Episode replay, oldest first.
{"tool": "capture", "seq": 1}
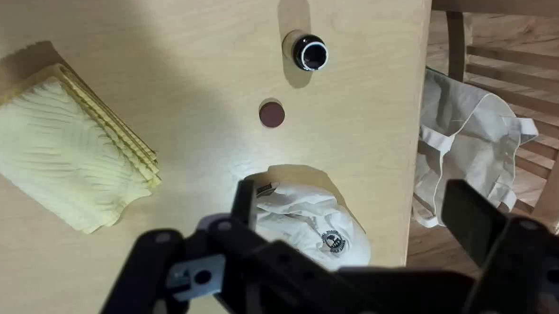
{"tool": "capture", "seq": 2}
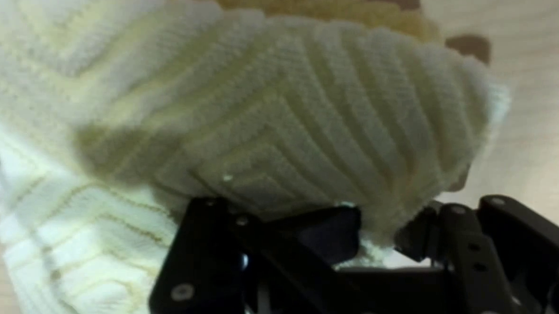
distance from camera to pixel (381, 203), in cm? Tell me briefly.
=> Somewhere near 13.7 cm.
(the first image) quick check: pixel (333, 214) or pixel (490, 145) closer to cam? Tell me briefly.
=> Pixel (333, 214), I think.
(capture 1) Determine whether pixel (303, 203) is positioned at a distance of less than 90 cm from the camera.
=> yes
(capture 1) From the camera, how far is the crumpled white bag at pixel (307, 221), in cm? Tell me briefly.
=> 61.9 cm, roughly.
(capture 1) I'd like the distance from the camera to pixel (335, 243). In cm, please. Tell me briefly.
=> Estimated at 66.0 cm.
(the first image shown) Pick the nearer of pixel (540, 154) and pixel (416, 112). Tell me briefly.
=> Looks like pixel (416, 112).
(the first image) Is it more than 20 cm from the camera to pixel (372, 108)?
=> yes
